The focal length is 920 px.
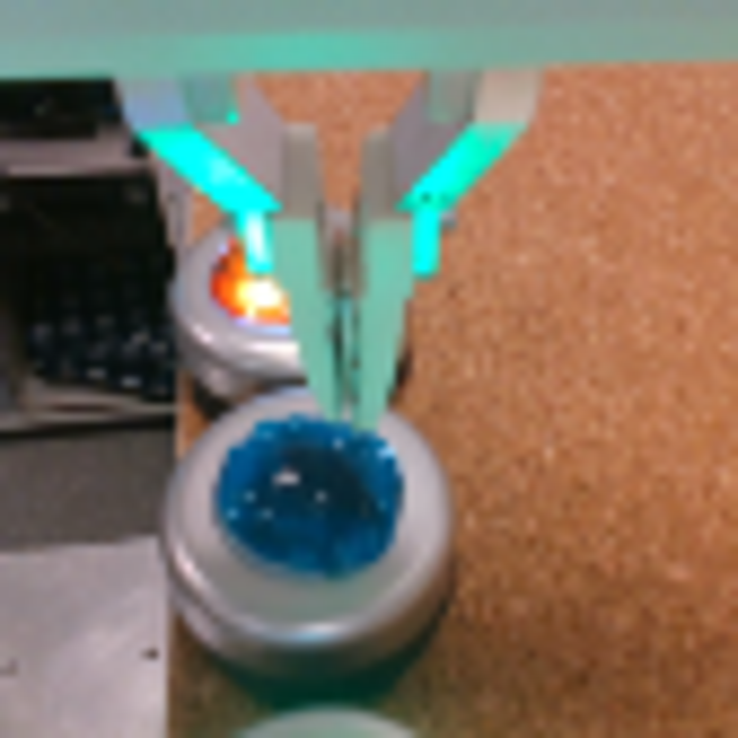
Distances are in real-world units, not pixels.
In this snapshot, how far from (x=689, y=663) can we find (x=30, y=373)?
1.84 m

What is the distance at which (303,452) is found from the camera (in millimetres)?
212

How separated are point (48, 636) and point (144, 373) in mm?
1200

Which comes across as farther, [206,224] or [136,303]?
[136,303]

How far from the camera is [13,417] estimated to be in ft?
6.08

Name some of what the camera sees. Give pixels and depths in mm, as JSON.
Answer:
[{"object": "orange button", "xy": [241, 294], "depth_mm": 254}, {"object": "blue light", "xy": [320, 496], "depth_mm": 205}]

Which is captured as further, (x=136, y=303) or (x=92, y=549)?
(x=136, y=303)

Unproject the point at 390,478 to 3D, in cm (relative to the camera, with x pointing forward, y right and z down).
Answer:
(21.0, 0.3, 2.5)

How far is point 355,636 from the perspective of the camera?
0.20 m

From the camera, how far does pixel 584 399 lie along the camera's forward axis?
0.28m

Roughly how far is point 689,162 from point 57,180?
4.445 feet

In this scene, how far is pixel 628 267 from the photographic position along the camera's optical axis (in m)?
0.32

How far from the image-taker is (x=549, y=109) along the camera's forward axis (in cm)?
38.1

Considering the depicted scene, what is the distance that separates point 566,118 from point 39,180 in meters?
1.32

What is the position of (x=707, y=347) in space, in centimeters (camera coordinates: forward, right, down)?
(29.4, 10.4, -0.7)

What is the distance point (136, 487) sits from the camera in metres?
1.84

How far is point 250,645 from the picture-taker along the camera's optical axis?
20.1 cm

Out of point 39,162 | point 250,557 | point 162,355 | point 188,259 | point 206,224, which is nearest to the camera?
point 250,557
